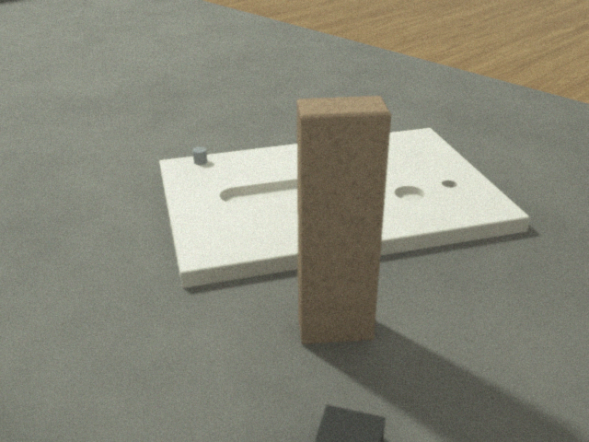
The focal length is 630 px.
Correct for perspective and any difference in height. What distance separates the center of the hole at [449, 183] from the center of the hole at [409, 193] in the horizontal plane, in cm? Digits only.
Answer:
2.4
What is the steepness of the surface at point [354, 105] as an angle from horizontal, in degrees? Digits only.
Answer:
0
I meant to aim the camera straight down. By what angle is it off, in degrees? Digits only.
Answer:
58
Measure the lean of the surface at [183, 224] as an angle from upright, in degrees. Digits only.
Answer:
90
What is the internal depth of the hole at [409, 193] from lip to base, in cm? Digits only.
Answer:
0.4
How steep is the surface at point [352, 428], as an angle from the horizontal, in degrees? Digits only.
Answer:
0
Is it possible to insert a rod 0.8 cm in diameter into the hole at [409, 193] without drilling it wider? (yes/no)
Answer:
yes
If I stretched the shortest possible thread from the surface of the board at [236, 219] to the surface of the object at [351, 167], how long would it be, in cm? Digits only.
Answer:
3.3
